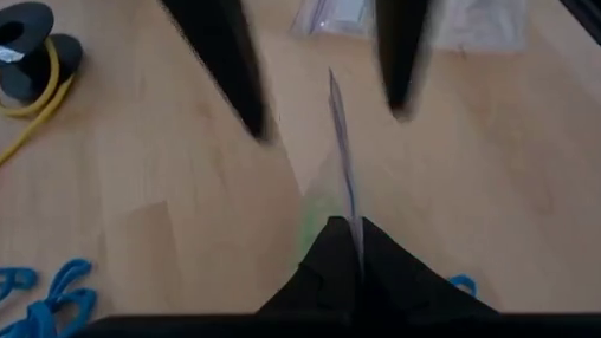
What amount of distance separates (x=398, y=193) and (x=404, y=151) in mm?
30

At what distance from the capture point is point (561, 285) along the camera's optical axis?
0.686ft

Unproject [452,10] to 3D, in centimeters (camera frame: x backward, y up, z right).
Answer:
(-29.7, 12.7, 12.1)

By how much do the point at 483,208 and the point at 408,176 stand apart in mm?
50

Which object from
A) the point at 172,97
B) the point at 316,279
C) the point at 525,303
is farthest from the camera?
the point at 172,97

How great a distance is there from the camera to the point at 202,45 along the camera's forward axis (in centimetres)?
8.1

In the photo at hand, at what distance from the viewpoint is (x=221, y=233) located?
24.7 cm

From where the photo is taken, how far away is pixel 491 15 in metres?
0.291

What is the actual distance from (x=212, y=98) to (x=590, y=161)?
0.868ft

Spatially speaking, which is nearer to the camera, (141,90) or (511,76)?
(511,76)

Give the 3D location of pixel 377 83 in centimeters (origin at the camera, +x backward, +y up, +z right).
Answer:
(-28.0, 6.3, 5.7)

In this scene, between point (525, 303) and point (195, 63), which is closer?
point (525, 303)

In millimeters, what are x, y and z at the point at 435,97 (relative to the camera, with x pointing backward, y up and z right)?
(-270, 51, 97)

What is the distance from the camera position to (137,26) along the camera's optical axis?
0.333 m

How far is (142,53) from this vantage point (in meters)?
0.319

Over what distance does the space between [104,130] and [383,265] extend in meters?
0.275

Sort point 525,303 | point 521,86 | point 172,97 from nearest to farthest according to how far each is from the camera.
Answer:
point 525,303, point 521,86, point 172,97

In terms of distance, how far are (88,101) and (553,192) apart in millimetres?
339

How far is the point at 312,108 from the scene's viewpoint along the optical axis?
0.278 meters

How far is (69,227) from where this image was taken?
26.1 cm

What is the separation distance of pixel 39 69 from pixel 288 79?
7.39 inches

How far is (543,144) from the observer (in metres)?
0.245

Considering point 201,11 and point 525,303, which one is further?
point 525,303
